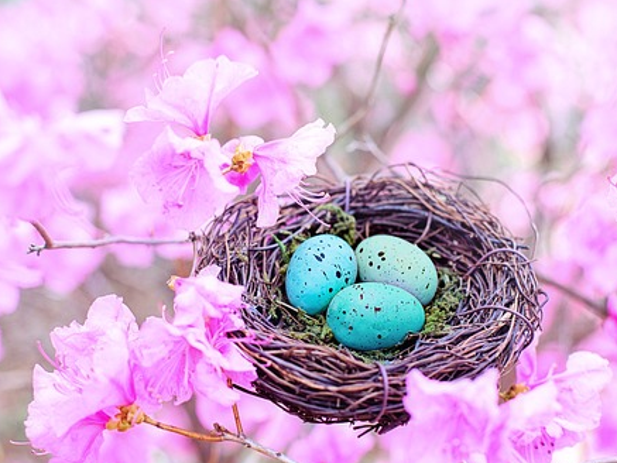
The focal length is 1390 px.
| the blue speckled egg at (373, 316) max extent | 27 mm. |
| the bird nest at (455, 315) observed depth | 389 mm. |
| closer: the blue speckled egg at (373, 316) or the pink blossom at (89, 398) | The pink blossom. |
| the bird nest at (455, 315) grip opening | 80 mm. |
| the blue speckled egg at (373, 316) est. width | 19 mm. |
